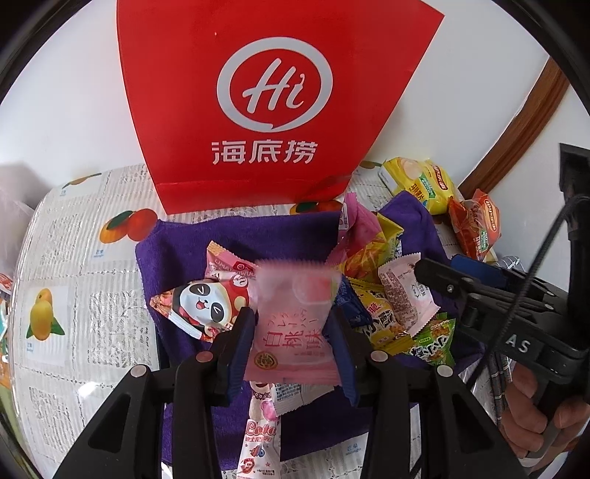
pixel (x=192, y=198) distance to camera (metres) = 0.224
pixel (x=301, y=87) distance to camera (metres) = 0.132
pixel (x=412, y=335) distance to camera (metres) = 0.188
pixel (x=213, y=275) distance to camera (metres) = 0.165
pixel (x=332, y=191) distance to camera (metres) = 0.270
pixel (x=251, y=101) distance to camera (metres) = 0.136
